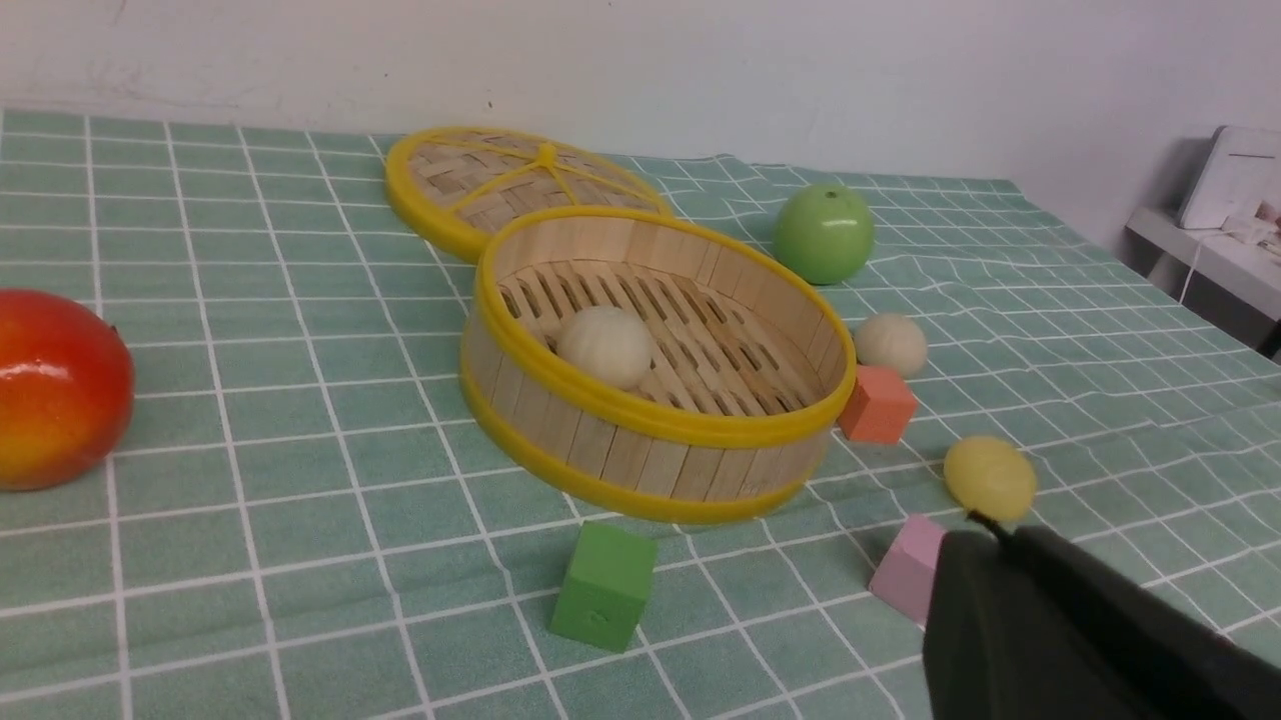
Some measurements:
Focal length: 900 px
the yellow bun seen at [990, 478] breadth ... 5 centimetres
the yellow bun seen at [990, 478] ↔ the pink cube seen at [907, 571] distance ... 11 centimetres
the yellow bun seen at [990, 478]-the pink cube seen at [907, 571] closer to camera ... The pink cube
